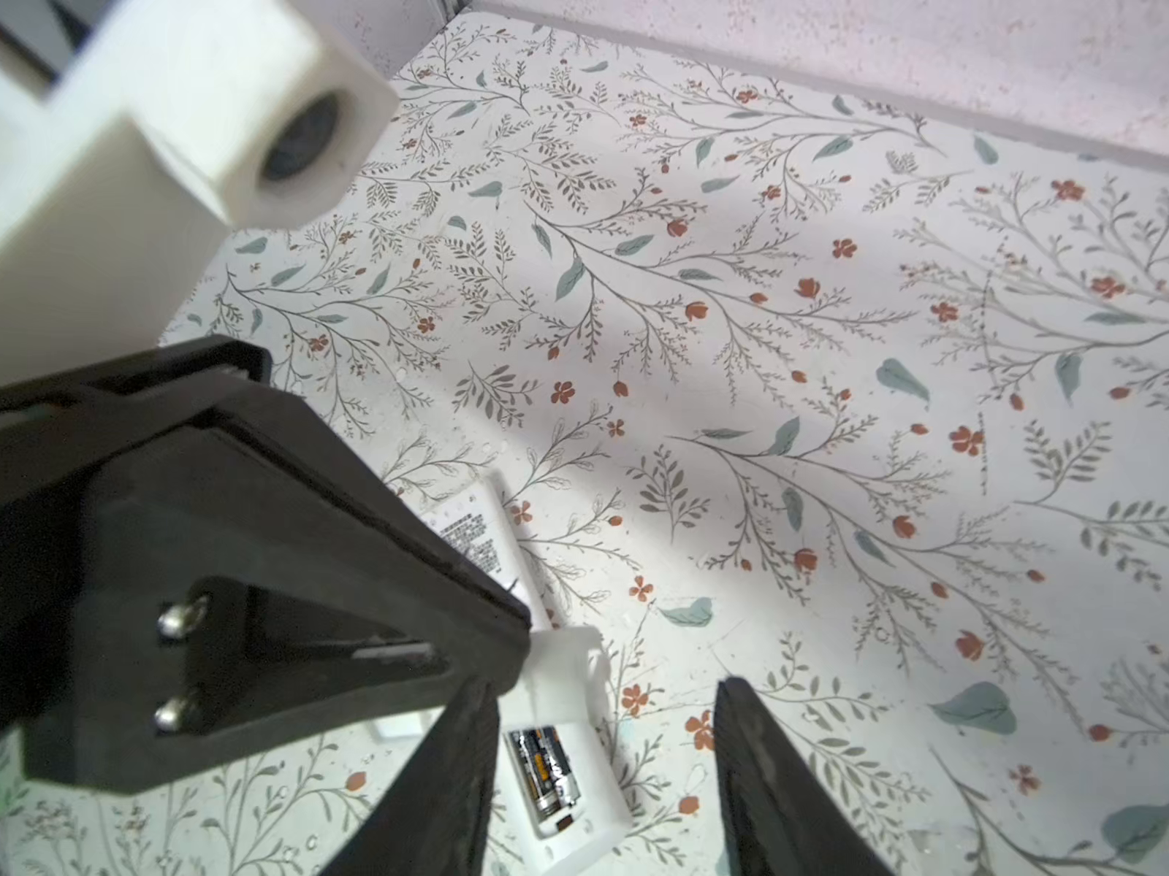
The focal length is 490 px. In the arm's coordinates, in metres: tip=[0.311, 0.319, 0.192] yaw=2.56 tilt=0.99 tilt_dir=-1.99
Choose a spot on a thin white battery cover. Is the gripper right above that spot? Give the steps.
Thin white battery cover: at (566, 666)
Going straight down, the gripper lands at: (684, 712)
Offset right in the picture ≈ -0.014 m
Offset up in the picture ≈ 0.009 m
Picture right, in the arm's axes = (cos(yaw), sin(yaw)) = (cos(2.56), sin(2.56)) = (-0.836, 0.549)
Picture up, in the arm's axes = (-sin(yaw), cos(yaw)) = (-0.549, -0.836)
Move = offset right × picture right + offset up × picture up = -0.014 × (-0.836, 0.549) + 0.009 × (-0.549, -0.836) = (0.007, -0.015) m
New position = tip + move = (0.311, 0.319) + (0.007, -0.015) = (0.318, 0.304) m
Distance to move = √(0.007² + (-0.015)²) = 0.017 m
Lined up (within 0.02 m)? 0.017 < 0.02, so yes
